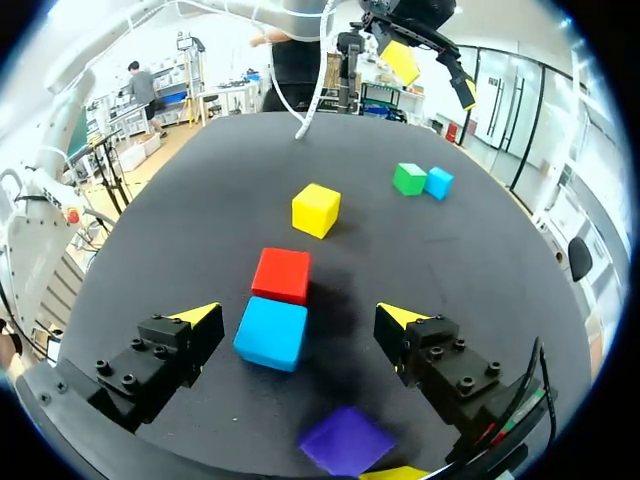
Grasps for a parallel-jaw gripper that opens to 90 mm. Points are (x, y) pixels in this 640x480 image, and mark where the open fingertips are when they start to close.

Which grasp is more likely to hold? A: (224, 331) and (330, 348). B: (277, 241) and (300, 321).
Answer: A

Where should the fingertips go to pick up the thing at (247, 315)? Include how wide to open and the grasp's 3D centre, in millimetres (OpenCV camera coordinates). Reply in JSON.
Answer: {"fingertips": [[237, 309], [325, 322]], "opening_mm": 54, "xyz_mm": [-15, 51, 118]}

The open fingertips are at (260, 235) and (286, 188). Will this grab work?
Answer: No

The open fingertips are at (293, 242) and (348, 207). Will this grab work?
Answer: Yes

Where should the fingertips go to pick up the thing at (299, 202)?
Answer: [[291, 204], [347, 229]]

